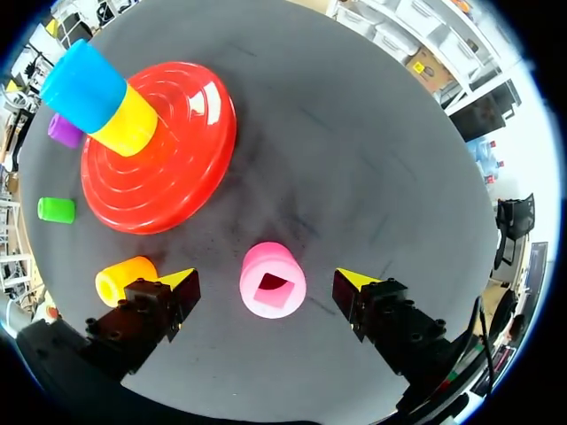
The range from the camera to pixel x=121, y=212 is 4 in.
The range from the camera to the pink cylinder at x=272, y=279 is 4 in.
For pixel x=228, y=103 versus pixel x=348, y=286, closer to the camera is pixel x=348, y=286.
